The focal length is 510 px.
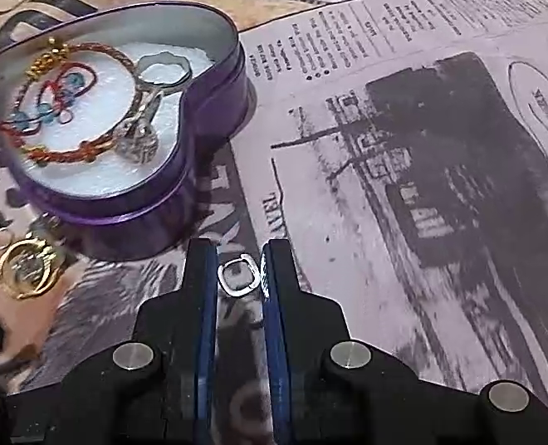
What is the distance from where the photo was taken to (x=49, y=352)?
0.146m

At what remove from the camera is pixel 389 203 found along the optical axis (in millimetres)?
170

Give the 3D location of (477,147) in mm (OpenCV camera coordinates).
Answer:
(77, -26, 180)

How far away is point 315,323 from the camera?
9.5cm

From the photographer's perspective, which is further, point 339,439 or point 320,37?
point 320,37

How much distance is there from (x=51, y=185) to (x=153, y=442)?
10.0 centimetres

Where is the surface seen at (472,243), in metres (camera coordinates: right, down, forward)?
(0.065, 0.009, 0.160)

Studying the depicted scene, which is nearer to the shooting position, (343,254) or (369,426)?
(369,426)

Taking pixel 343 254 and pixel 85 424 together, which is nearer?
pixel 85 424

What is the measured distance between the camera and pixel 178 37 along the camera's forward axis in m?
0.190

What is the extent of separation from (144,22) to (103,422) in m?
0.169

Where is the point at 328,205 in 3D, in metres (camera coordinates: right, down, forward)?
(0.018, -0.005, 0.171)

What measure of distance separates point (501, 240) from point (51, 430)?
0.144 metres

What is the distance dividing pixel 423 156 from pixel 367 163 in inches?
0.84

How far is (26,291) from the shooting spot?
157mm

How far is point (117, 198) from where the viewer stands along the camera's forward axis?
5.61 inches

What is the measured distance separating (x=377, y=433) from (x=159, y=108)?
5.19 inches

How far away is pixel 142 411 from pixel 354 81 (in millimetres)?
162

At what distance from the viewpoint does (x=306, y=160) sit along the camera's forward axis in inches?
7.21

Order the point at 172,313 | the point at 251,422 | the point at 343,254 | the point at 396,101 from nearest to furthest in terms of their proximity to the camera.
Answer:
the point at 172,313, the point at 251,422, the point at 343,254, the point at 396,101

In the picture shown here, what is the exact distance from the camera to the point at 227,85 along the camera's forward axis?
176mm

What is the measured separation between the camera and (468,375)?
0.136 metres

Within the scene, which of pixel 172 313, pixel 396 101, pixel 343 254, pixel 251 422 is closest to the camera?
pixel 172 313
